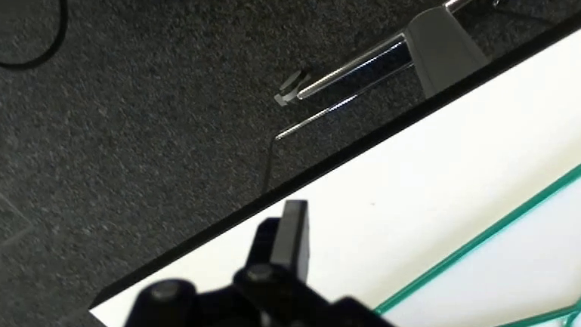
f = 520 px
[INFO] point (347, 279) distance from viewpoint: 436mm.
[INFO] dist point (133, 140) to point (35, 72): 249mm.
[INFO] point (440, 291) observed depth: 432mm.
